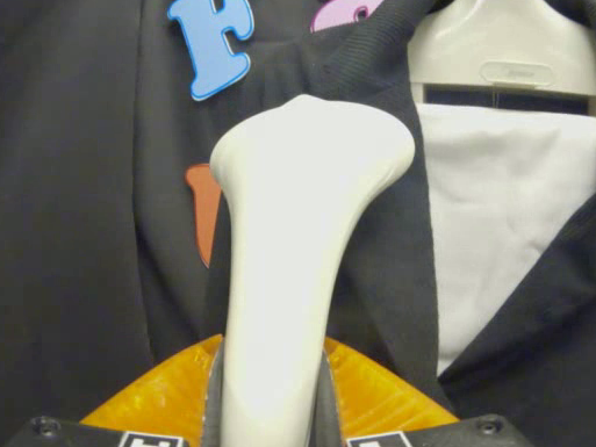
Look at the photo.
What's the z-distance of the surface at x=121, y=325 from the camera?
(A) 172.3cm
(B) 73.8cm
(C) 48.2cm
(D) 112.7cm
-> B
What's the z-distance of the surface at x=530, y=332 from the camera?
(A) 8.2cm
(B) 16.9cm
-> B
What's the z-distance of the surface at x=324, y=358 from the camera?
(A) 11.9cm
(B) 4.8cm
(C) 7.6cm
-> A
What's the z-distance of the surface at x=37, y=225 from the camera?
(A) 53.8cm
(B) 198.9cm
(C) 103.5cm
(D) 382.3cm
-> A
What's the z-distance of the surface at x=130, y=116 from the camera?
(A) 39.7cm
(B) 72.3cm
(C) 131.7cm
(D) 239.7cm
-> B
